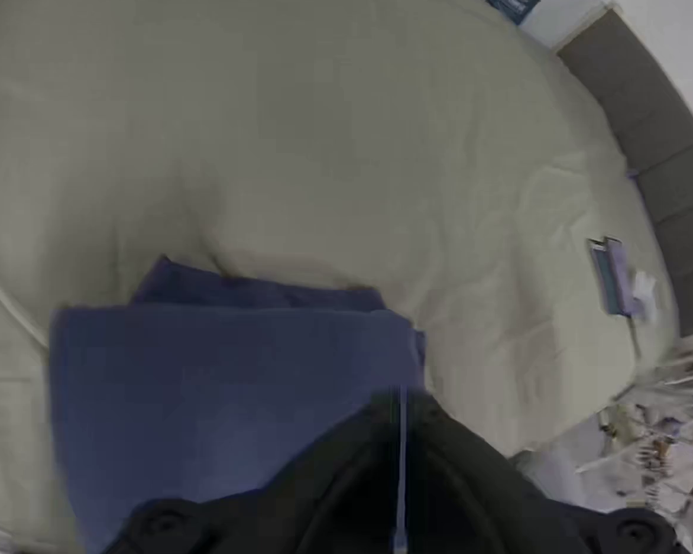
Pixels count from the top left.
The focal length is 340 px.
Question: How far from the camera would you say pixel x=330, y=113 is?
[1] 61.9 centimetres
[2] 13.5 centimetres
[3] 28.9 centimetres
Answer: [3] 28.9 centimetres

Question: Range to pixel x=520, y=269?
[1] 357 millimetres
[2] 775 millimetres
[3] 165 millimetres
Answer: [1] 357 millimetres

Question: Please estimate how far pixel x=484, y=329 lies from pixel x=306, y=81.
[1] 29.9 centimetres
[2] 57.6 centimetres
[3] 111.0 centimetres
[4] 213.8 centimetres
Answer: [1] 29.9 centimetres

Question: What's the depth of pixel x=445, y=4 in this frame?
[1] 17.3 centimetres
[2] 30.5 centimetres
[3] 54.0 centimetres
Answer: [3] 54.0 centimetres

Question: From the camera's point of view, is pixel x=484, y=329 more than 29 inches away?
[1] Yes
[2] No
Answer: [2] No

